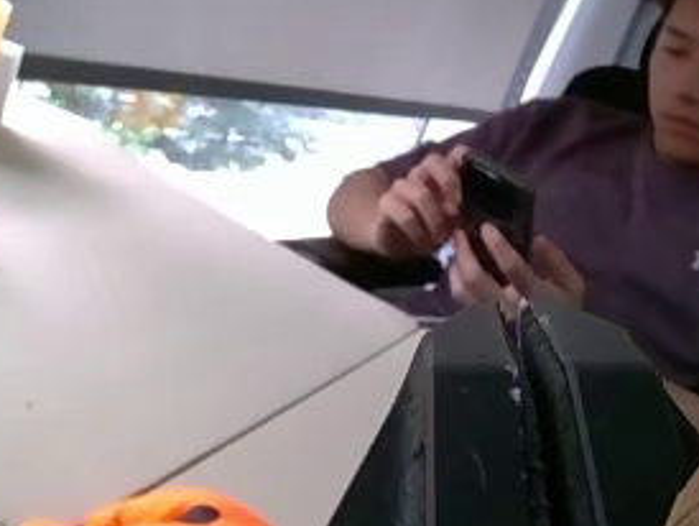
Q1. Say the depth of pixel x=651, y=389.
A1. roughly 2.9 inches

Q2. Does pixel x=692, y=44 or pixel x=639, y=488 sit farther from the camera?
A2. pixel x=692, y=44

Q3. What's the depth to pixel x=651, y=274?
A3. roughly 41.3 inches

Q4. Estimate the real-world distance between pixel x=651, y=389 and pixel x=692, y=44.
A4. roughly 42.1 inches

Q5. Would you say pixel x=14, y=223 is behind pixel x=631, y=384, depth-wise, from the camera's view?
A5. yep

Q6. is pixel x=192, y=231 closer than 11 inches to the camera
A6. nope

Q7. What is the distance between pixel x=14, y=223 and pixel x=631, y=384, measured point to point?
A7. roughly 21.5 inches

